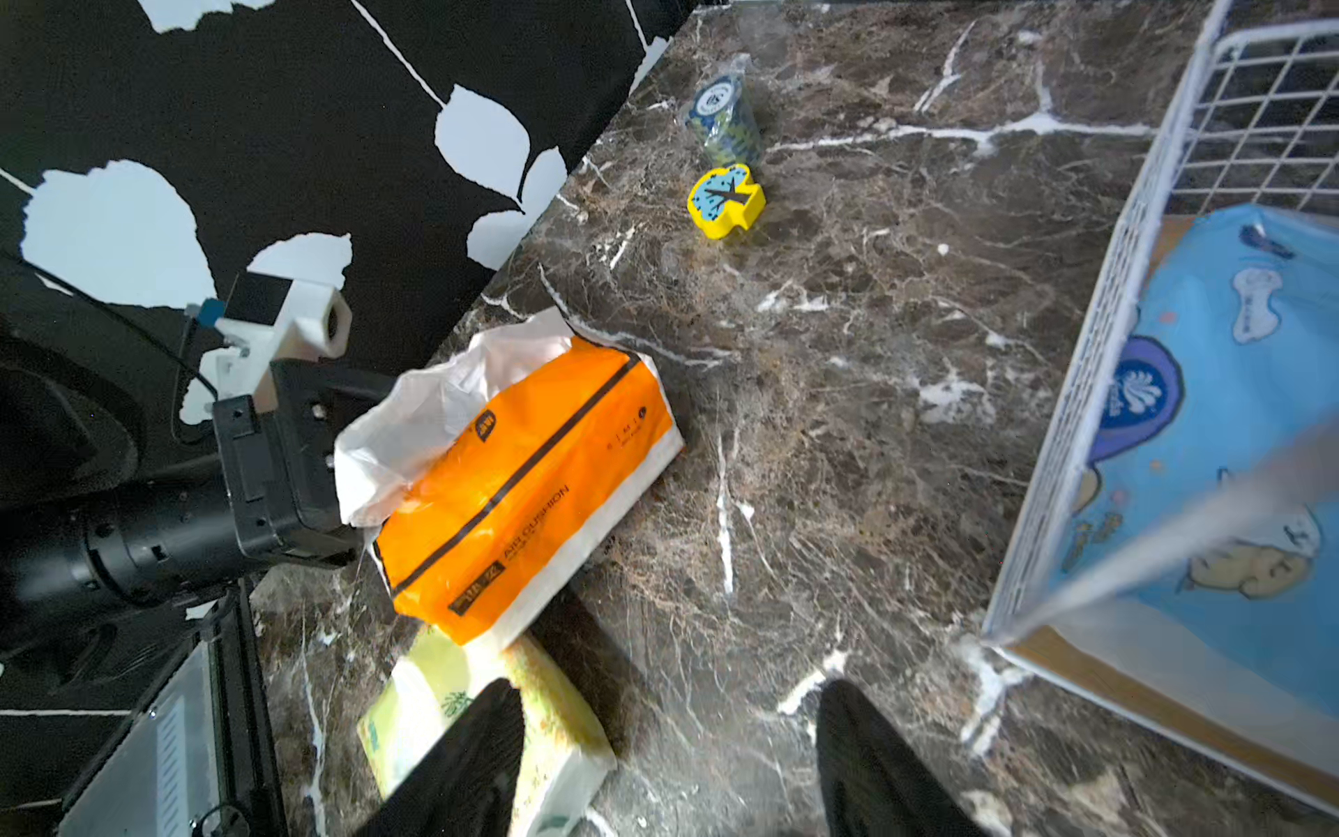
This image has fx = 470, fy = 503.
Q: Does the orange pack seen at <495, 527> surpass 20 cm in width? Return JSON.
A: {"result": false}
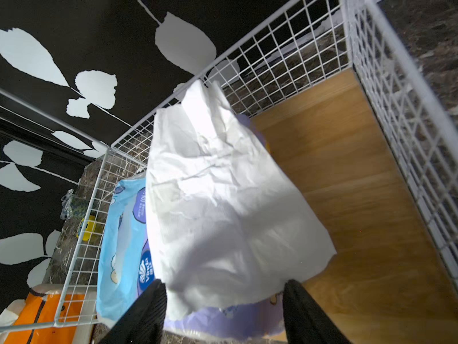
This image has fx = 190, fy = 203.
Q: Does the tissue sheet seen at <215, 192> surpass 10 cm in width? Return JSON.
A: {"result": false}
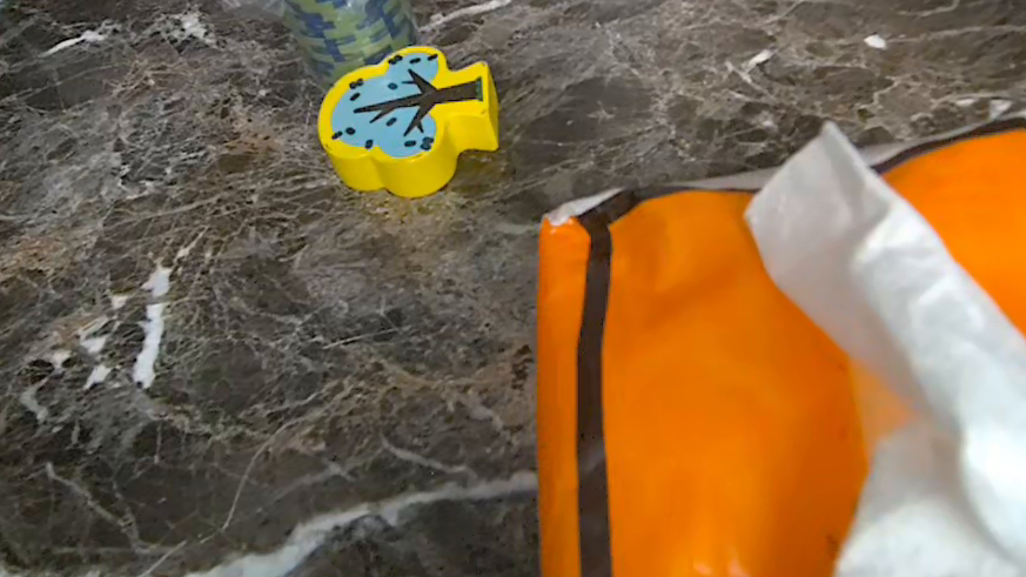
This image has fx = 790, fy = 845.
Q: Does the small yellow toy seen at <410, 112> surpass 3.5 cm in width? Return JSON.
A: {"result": true}
